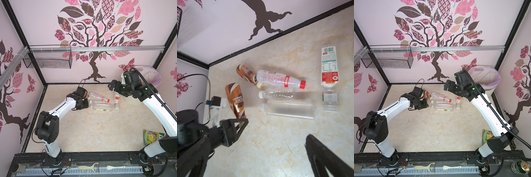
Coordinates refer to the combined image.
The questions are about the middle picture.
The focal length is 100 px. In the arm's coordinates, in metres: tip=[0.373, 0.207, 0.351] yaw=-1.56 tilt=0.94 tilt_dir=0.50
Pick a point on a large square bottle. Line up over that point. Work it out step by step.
Large square bottle: pixel (288, 109)
Where the gripper would land: (306, 125)
Offset right in the image: about -0.052 m
Offset up in the image: about 0.053 m
Image right, in the arm's axes = (cos(yaw), sin(yaw)) = (cos(-1.56), sin(-1.56)) = (0.011, -1.000)
Image up, in the arm's axes = (-sin(yaw), cos(yaw)) = (1.000, 0.011)
Move = offset right * image right + offset up * image up = -0.052 * (0.011, -1.000) + 0.053 * (1.000, 0.011) = (0.052, 0.053) m
Target = tip + move = (0.373, 0.207) + (0.052, 0.053) = (0.425, 0.260) m
Distance to move = sqrt(0.052^2 + 0.053^2) = 0.074 m
Lined up before the move (within 0.02 m)? 0.074 >= 0.02, so no
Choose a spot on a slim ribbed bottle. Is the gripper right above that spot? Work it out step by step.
Slim ribbed bottle: pixel (276, 94)
Where the gripper would land: (306, 125)
Offset right in the image: about -0.099 m
Offset up in the image: about 0.116 m
Image right, in the arm's axes = (cos(yaw), sin(yaw)) = (cos(-1.56), sin(-1.56)) = (0.011, -1.000)
Image up, in the arm's axes = (-sin(yaw), cos(yaw)) = (1.000, 0.011)
Move = offset right * image right + offset up * image up = -0.099 * (0.011, -1.000) + 0.116 * (1.000, 0.011) = (0.115, 0.100) m
Target = tip + move = (0.373, 0.207) + (0.115, 0.100) = (0.488, 0.307) m
Distance to move = sqrt(0.115^2 + 0.100^2) = 0.152 m
Lined up (within 0.02 m)? 0.152 >= 0.02, so no
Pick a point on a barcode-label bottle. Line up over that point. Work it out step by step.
Barcode-label bottle: pixel (329, 65)
Where the gripper would land: (306, 125)
Offset right in the image: about 0.102 m
Offset up in the image: about 0.167 m
Image right, in the arm's axes = (cos(yaw), sin(yaw)) = (cos(-1.56), sin(-1.56)) = (0.011, -1.000)
Image up, in the arm's axes = (-sin(yaw), cos(yaw)) = (1.000, 0.011)
Move = offset right * image right + offset up * image up = 0.102 * (0.011, -1.000) + 0.167 * (1.000, 0.011) = (0.168, -0.100) m
Target = tip + move = (0.373, 0.207) + (0.168, -0.100) = (0.541, 0.107) m
Distance to move = sqrt(0.168^2 + (-0.100)^2) = 0.196 m
Lined up before the move (within 0.02 m)? 0.196 >= 0.02, so no
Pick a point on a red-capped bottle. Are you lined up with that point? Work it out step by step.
Red-capped bottle: pixel (279, 79)
Where the gripper would land: (306, 125)
Offset right in the image: about -0.068 m
Offset up in the image: about 0.161 m
Image right, in the arm's axes = (cos(yaw), sin(yaw)) = (cos(-1.56), sin(-1.56)) = (0.011, -1.000)
Image up, in the arm's axes = (-sin(yaw), cos(yaw)) = (1.000, 0.011)
Move = offset right * image right + offset up * image up = -0.068 * (0.011, -1.000) + 0.161 * (1.000, 0.011) = (0.160, 0.070) m
Target = tip + move = (0.373, 0.207) + (0.160, 0.070) = (0.533, 0.277) m
Distance to move = sqrt(0.160^2 + 0.070^2) = 0.175 m
Lined up (within 0.02 m)? 0.175 >= 0.02, so no
